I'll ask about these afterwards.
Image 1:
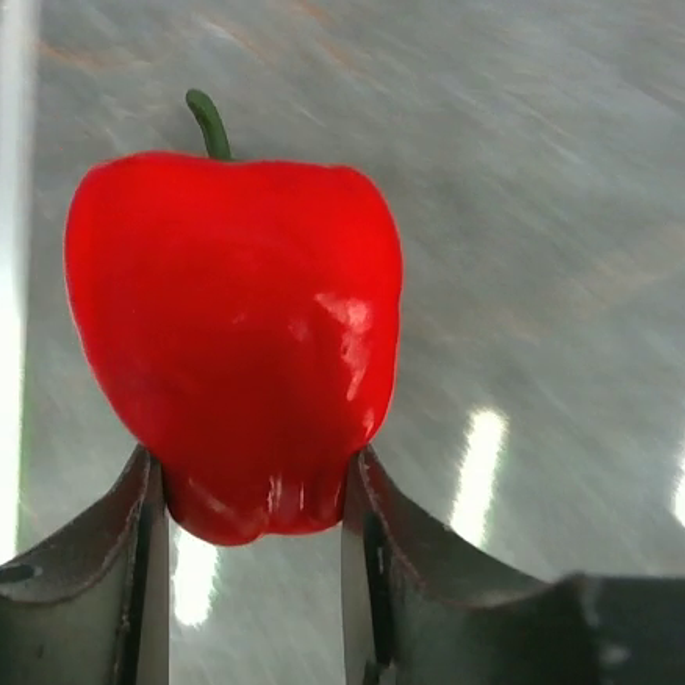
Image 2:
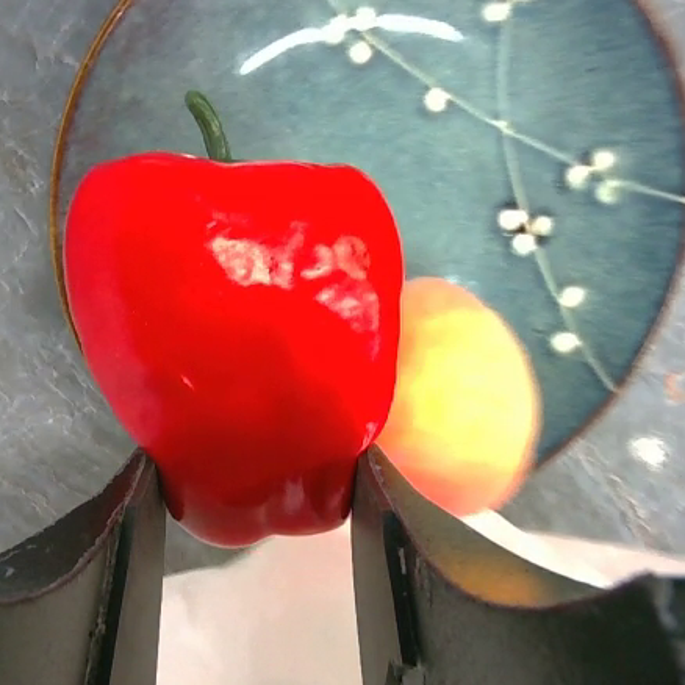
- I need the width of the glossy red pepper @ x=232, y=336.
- approx. 6.7 centimeters
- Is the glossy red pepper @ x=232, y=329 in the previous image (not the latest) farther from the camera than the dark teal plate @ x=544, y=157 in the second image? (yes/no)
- no
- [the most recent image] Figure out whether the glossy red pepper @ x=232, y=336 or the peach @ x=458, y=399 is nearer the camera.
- the glossy red pepper
